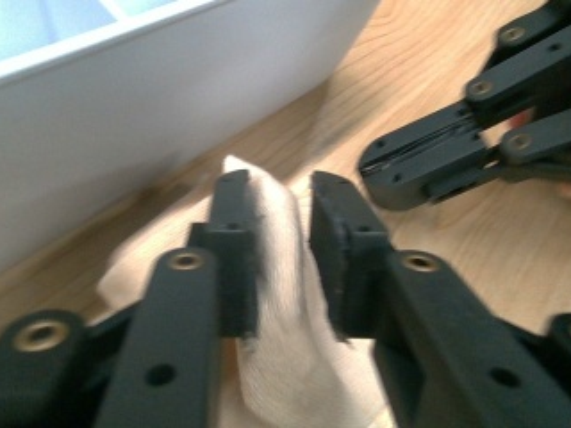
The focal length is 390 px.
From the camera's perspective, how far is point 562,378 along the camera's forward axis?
0.191ft

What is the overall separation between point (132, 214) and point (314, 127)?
9.0cm

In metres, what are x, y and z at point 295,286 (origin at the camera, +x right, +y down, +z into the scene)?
(0.002, 0.018, 0.097)

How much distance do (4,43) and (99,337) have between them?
12.6 centimetres

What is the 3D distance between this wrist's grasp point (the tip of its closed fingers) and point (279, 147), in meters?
0.064

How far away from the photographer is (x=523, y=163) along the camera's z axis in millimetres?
121

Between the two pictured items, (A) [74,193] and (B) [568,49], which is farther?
(B) [568,49]

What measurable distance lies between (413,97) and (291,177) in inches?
3.61

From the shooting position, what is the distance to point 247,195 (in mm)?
96

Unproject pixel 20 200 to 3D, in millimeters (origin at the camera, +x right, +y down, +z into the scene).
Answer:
(-64, -3, 88)

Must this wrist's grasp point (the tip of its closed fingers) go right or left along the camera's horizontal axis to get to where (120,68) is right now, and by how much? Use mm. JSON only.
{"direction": "left", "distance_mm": 29}

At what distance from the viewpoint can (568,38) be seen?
4.96 inches

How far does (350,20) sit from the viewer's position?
0.467 feet

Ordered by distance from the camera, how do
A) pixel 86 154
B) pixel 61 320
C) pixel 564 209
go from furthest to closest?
1. pixel 564 209
2. pixel 86 154
3. pixel 61 320

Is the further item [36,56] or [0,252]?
[0,252]

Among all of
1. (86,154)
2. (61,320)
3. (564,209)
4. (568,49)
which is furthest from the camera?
(564,209)

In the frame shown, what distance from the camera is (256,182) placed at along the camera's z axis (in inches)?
4.11

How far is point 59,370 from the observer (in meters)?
0.050

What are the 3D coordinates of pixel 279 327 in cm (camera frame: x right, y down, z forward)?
(-0.2, 2.7, 9.2)

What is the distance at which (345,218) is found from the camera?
86 millimetres

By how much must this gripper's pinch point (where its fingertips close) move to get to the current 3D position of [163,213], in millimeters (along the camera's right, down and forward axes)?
(-41, 4, 30)

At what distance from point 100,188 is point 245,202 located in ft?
0.168

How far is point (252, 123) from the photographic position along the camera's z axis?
0.535ft

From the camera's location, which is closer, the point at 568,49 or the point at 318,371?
the point at 318,371

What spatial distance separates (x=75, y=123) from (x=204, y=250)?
39 mm

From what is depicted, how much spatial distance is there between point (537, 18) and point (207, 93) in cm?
11.2

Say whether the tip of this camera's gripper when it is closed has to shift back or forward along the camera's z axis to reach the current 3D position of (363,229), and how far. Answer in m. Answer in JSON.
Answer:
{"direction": "back", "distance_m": 0.024}
